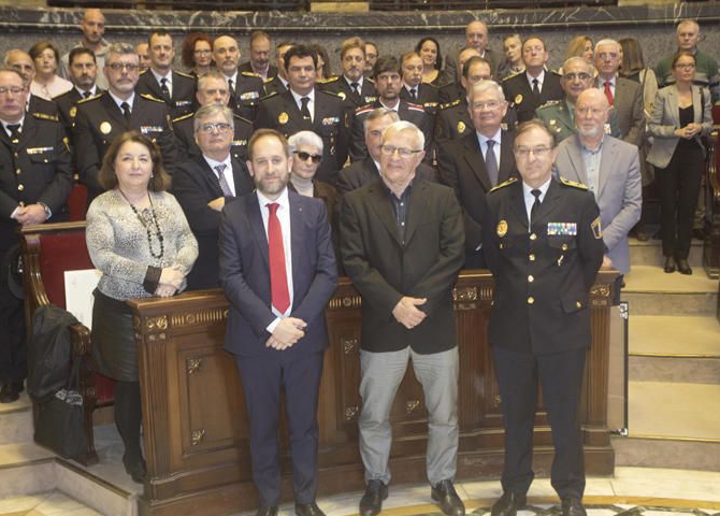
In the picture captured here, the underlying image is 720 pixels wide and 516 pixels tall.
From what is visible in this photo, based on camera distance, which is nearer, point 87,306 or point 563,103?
point 87,306

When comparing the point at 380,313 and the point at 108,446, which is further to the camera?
the point at 108,446

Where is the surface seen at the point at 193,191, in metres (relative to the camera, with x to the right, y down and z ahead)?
(-0.73, -0.29, 4.39)

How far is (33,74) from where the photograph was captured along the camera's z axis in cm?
611

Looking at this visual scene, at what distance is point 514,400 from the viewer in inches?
159

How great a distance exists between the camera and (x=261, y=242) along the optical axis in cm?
390

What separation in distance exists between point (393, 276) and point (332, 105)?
6.08 feet

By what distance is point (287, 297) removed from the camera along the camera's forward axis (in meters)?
3.91

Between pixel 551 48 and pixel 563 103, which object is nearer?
pixel 563 103

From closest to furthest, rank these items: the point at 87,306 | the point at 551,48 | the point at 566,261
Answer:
the point at 566,261 < the point at 87,306 < the point at 551,48

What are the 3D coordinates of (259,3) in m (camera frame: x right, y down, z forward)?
(-0.91, -2.31, 9.06)

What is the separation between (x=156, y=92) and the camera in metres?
5.93

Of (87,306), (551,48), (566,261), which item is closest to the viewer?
(566,261)

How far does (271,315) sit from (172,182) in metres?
0.98

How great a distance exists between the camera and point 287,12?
9024 mm

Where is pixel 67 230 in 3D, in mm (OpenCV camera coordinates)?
(-1369, -128, 4660)

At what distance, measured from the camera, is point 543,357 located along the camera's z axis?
3.94 meters

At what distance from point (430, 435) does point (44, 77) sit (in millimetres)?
3567

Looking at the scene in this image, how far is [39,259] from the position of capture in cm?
459

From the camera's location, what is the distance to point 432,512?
4254 millimetres

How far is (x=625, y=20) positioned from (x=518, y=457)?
19.0 feet

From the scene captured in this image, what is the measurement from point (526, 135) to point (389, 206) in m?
0.61

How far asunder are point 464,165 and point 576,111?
2.05ft
